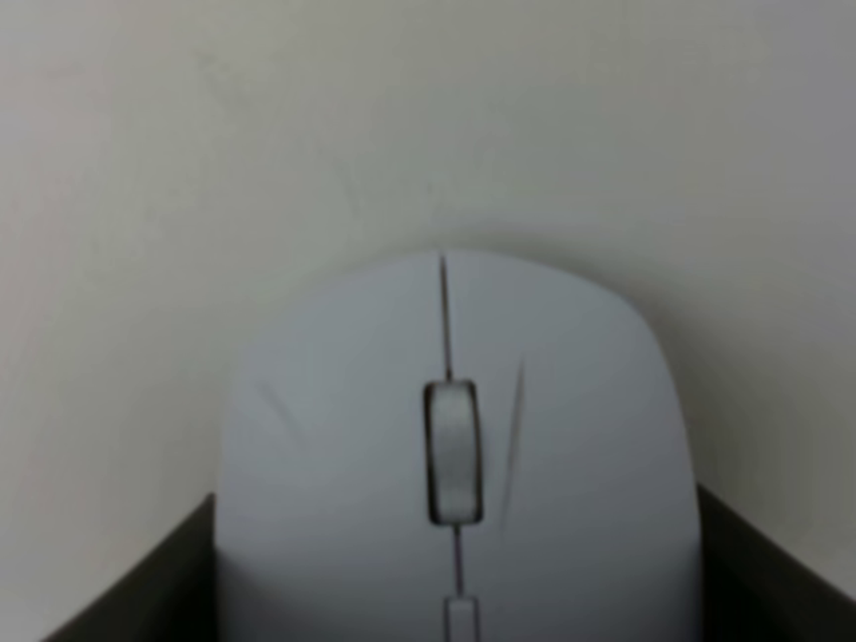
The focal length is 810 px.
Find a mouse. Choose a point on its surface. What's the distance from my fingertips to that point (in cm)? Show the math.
Where the fingertips would meet: at (447, 524), depth ≈ 12.0 cm
Mouse: at (456, 464), depth ≈ 10.1 cm
Ahead = object depth − fingertip depth = 10.1 − 12.0 = -1.9 cm
Right of the fingertips ≈ 0.1 cm
Down from the fingertips ≈ -1.2 cm
Straight-line distance = √(ahead² + right² + down²) = √((-1.9)² + 0.1² + (-1.2)²) = 2.2 cm
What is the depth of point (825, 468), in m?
0.128
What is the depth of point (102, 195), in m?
0.114
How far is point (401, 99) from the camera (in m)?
0.110
